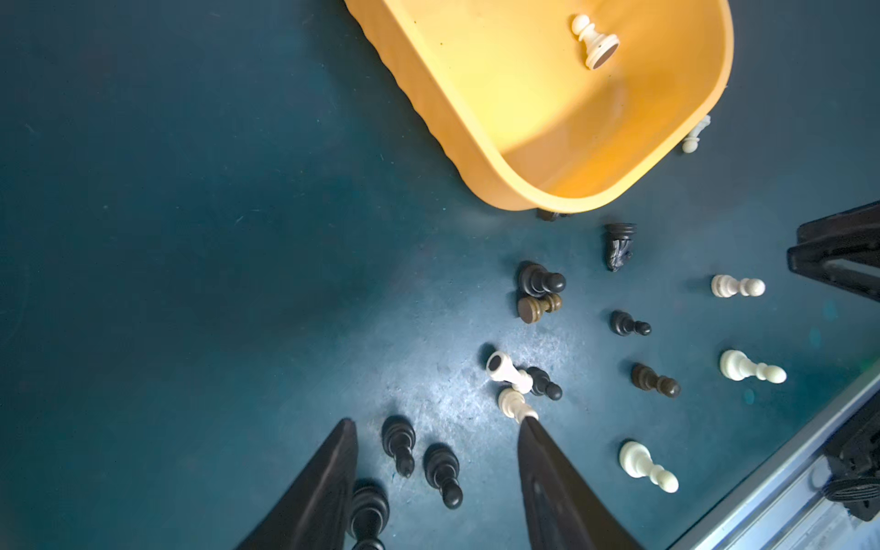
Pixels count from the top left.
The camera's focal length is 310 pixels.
Lining up the fingers on the dark pawn near x=441, y=463 means moving them 0 cm right and 9 cm down.
Relative to the end effector, the black pawn near x=548, y=388 falls on the right.
In the pointing direction, the distance still to close between the jaws and the black pawn near x=548, y=388 is 7 cm.
Looking through the camera, the dark pawn near x=441, y=463 is about 18 cm away.
